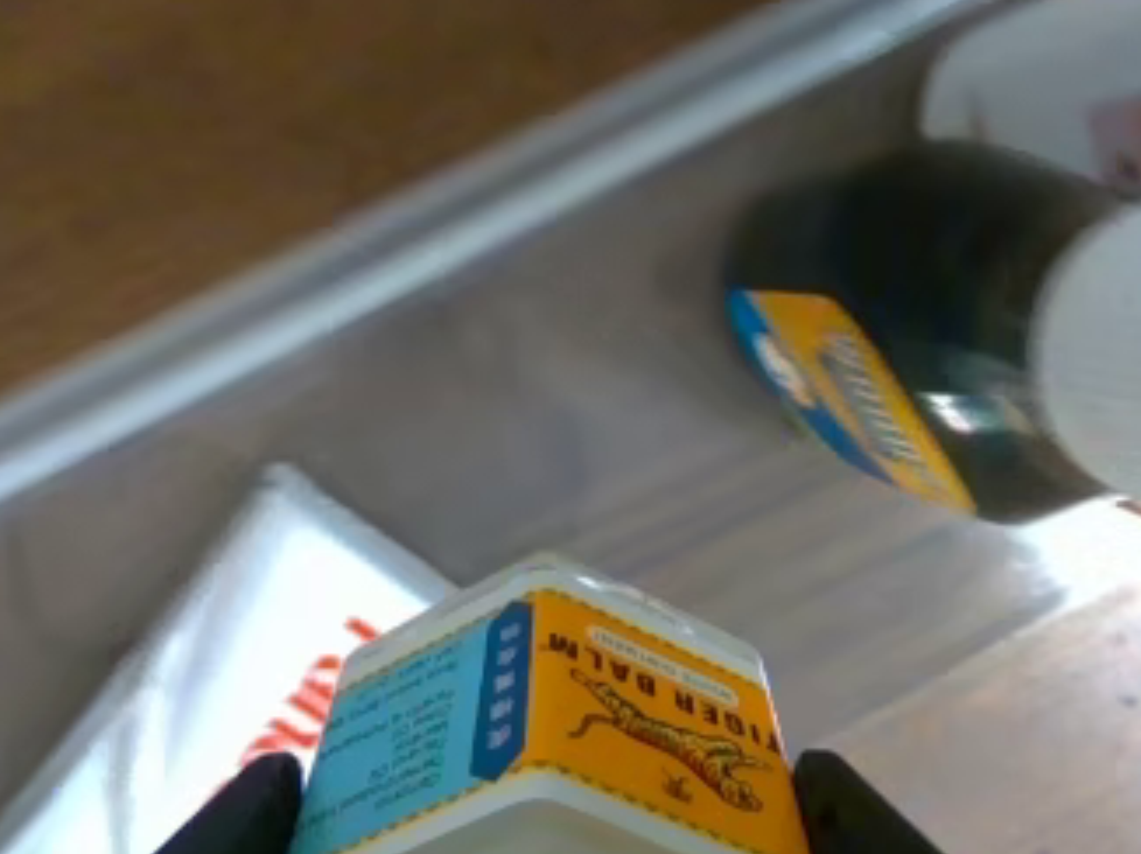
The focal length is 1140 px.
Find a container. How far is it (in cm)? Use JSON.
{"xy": [551, 796], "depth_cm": 7.3}
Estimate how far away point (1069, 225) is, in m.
0.116
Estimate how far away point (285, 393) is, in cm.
19.5
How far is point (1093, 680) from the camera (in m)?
0.224
